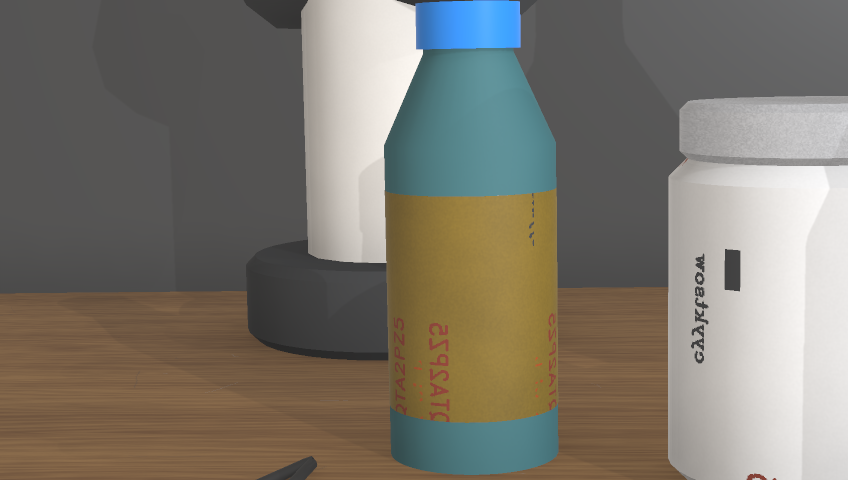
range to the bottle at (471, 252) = 396mm
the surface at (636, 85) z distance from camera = 709mm
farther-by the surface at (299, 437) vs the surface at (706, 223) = 84mm
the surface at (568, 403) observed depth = 484mm
